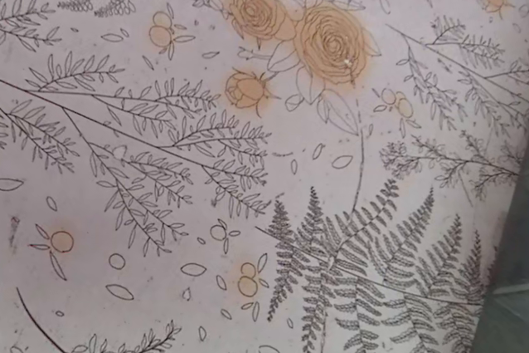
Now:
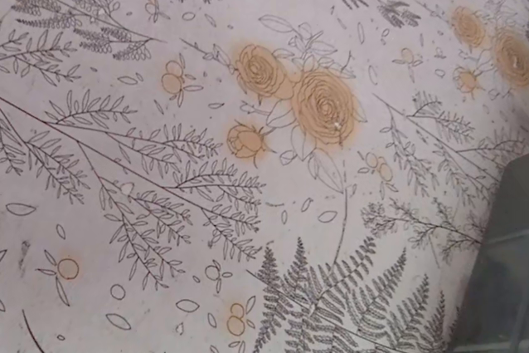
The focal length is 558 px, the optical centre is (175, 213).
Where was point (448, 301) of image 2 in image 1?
[485, 241]
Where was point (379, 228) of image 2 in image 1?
[401, 169]
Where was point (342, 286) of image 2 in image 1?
[362, 234]
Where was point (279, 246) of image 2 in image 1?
[289, 198]
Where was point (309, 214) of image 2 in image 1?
[322, 161]
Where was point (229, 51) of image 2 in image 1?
out of view
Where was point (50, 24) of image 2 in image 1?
out of view
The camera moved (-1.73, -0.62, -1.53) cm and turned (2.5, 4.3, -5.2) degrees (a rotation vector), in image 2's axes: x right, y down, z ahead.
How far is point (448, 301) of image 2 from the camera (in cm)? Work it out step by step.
In image 1: (485, 241)
Lens distortion: small, but non-square pixels can throw off triangulation
Estimated depth ≈ 30.4 cm
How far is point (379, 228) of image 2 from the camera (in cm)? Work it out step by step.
In image 1: (401, 169)
Lens distortion: small
Without the rotation = (401, 169) rotated by (-2.5, -4.3, 5.2) degrees = (355, 212)
Parallax in x = 355 − 379 = -24 px
Pixels from centre = 355 − 175 = 180 px
Depth = (focal length × move right − pixels from centre × move ahead) / parallax = (558 × (-1.73) − 180 × (-1.53)) / (-24) = (-965.34 − (-275.4)) / (-24) = -689.94 / (-24) = 28.7 cm
